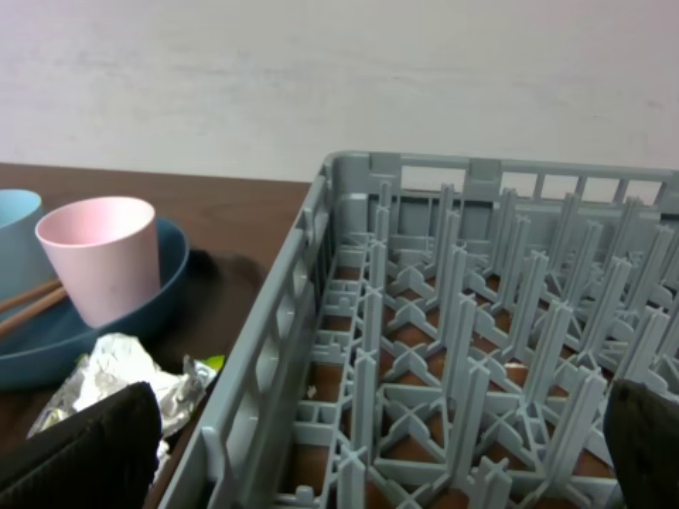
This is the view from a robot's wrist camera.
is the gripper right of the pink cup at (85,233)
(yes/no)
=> Yes
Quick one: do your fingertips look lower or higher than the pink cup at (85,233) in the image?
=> Lower
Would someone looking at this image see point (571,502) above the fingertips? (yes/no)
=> No
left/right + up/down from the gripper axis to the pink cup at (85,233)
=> 0.213 meters left, then 0.056 meters down
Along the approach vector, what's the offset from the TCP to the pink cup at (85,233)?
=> ~0.239 meters
